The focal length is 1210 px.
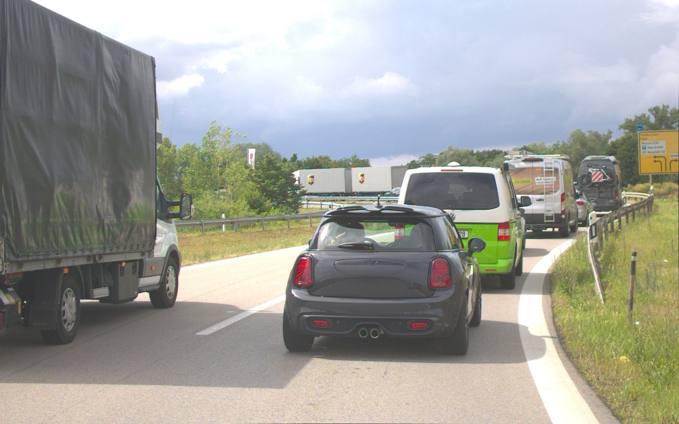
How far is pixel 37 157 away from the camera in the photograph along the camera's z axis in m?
10.7

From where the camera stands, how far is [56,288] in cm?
1169

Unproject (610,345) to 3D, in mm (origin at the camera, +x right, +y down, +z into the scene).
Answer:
(2616, 1309, 11592)

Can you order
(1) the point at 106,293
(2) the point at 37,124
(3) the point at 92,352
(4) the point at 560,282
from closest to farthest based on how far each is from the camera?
(2) the point at 37,124
(3) the point at 92,352
(1) the point at 106,293
(4) the point at 560,282

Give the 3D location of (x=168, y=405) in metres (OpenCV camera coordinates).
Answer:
(-1.21, 1.42, 8.71)

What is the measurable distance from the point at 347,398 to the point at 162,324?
5.46 meters

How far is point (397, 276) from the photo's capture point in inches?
433

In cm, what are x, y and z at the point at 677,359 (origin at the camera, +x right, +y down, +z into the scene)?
(285, 126, 1016)

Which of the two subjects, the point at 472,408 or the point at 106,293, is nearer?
the point at 472,408

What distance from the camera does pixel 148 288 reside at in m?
14.9

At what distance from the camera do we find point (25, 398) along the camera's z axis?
9.07 meters

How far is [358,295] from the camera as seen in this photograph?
36.1 feet

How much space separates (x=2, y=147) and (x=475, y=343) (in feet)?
17.0

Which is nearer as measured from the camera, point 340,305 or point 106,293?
point 340,305

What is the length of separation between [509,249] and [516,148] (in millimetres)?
18731

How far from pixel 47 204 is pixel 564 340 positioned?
548cm

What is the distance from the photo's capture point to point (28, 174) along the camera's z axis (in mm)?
10541

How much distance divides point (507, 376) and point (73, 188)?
4.55 m

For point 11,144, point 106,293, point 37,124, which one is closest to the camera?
point 11,144

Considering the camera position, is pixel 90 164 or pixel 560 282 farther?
pixel 560 282

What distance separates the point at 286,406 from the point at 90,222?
446 centimetres

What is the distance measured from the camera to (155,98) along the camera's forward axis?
15.1 metres

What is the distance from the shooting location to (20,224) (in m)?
10.4
